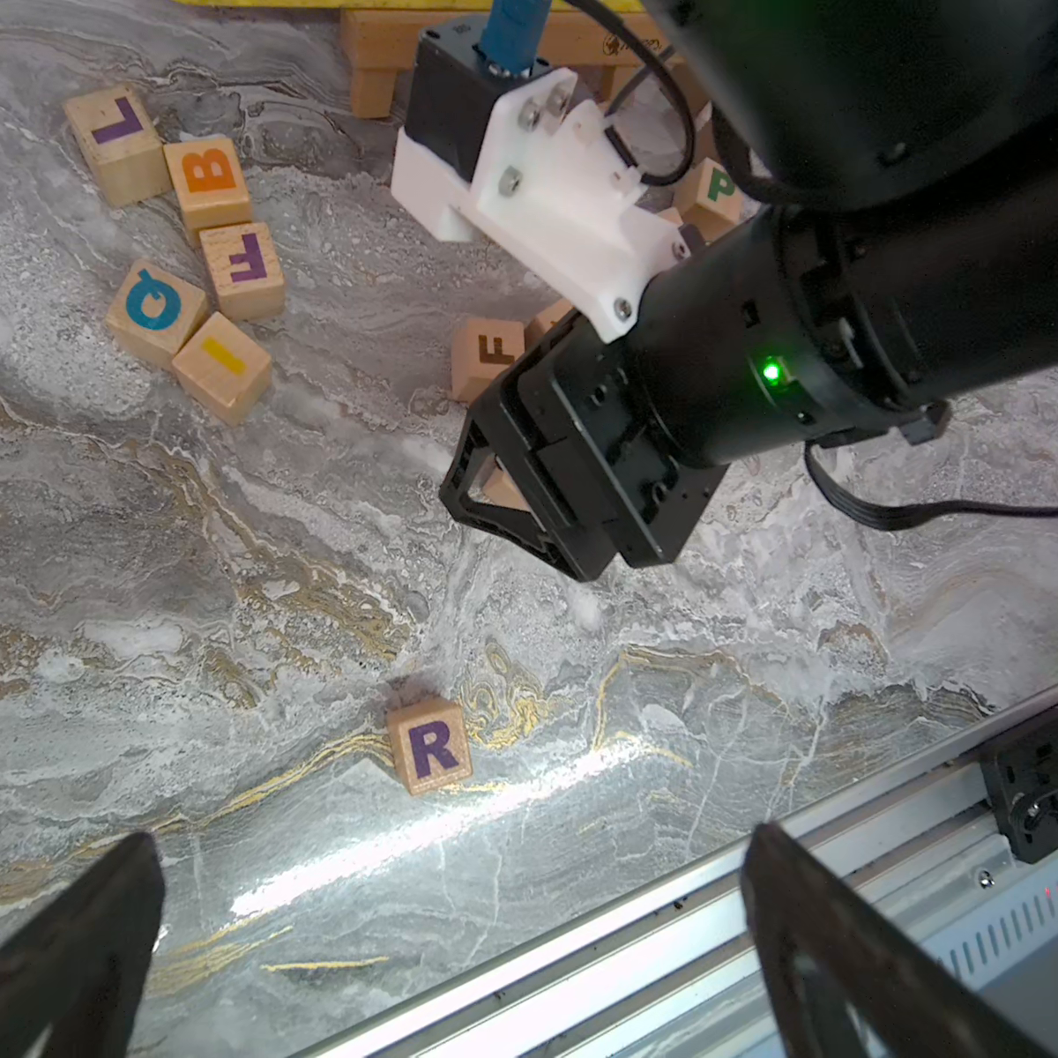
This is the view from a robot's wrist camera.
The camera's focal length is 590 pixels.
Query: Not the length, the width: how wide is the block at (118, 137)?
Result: About 0.031 m.
